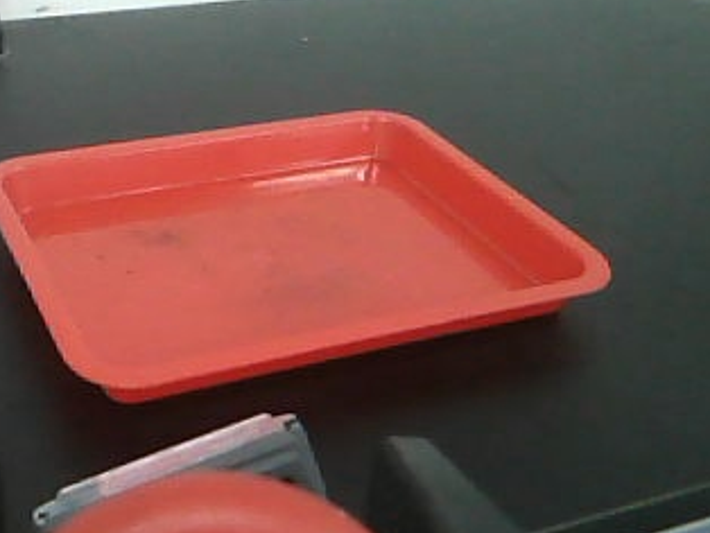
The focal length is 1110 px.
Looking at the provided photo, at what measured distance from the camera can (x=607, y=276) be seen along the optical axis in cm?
67.8

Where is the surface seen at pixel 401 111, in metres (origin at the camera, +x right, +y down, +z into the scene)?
(0.038, -0.129, 0.938)

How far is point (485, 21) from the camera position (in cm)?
115.7

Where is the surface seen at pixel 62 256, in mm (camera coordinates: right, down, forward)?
(-182, -6, 682)

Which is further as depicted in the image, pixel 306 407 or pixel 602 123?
pixel 602 123

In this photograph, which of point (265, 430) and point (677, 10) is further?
point (677, 10)

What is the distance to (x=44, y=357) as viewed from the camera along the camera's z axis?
1.952 feet

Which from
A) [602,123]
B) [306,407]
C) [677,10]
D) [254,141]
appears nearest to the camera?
[306,407]

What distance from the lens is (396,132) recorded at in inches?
33.05

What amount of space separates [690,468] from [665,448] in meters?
0.017

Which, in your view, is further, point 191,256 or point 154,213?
point 154,213

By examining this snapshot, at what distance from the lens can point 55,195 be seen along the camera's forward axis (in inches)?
28.82

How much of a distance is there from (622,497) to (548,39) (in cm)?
65.4

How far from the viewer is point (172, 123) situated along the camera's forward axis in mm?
877

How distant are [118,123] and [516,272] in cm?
33.9

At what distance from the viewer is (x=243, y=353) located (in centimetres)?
57.1

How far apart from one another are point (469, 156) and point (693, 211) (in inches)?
6.29

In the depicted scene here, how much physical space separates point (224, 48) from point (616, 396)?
54.4cm

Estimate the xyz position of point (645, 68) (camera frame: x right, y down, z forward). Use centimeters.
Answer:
(26.4, -18.3, 107.7)

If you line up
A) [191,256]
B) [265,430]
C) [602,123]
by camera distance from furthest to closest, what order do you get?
[602,123]
[191,256]
[265,430]

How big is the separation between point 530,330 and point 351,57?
17.45 inches

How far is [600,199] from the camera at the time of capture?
834 millimetres

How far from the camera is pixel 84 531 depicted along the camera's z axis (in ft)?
0.300
